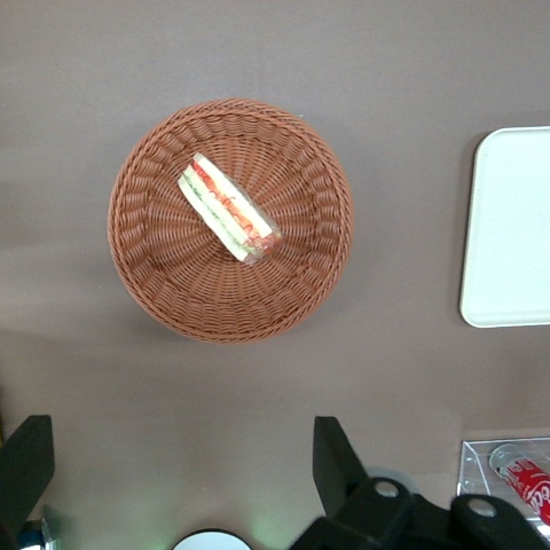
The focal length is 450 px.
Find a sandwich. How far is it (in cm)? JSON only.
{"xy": [228, 210], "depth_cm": 48.1}
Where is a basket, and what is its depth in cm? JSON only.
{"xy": [159, 287], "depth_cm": 57.9}
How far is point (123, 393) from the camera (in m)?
0.65
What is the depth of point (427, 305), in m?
0.62
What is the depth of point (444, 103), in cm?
55.2
